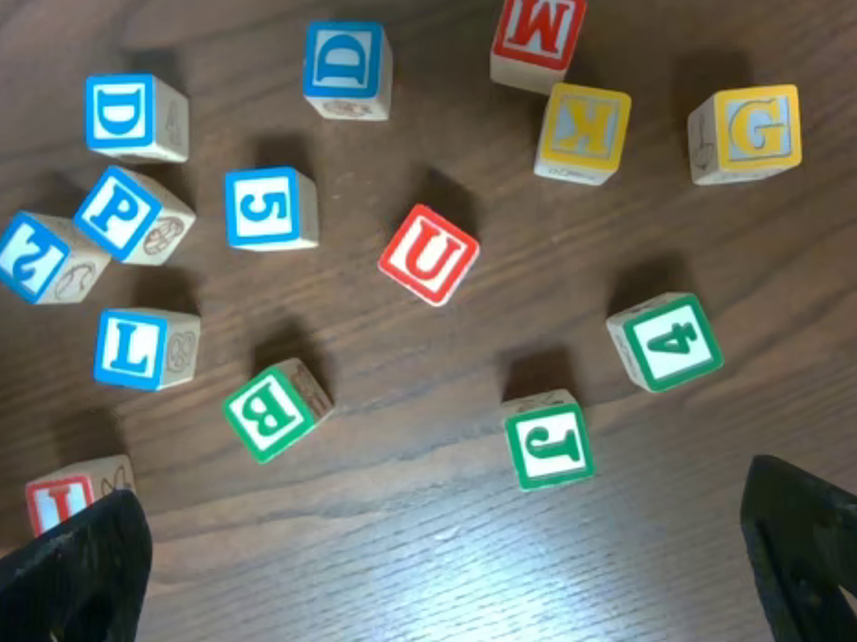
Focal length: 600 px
Quick check: fingertips to the blue-lettered cube seen at (134, 109), along the approach axis, how far?
Answer:
18.3 cm
Is the closest approach of the TCP's axis to the red-lettered cube seen at (428, 257) within 2 cm? (Y/N)
Answer:
Y
Does the end effector need a leftward or rightward shift to align with the yellow-faced cube seen at (584, 127)?
Answer:
Right
In which lateral direction, left or right, does the blue-lettered cube seen at (134, 109) sit relative to the gripper?
Answer:
Left
Up-down offset from the TCP line to the blue-lettered cube seen at (134, 109), per the wrist camera?
Answer:
4.5 cm up
Moving forward 9 cm along where it's aimed, does the hand stay short of the red-lettered cube seen at (428, 257)? (Y/N)
Answer:
Y
if the hand moves 30 cm straight ahead, does it still fall short of the yellow-faced cube seen at (584, 127)
(Y/N)
Answer:
N
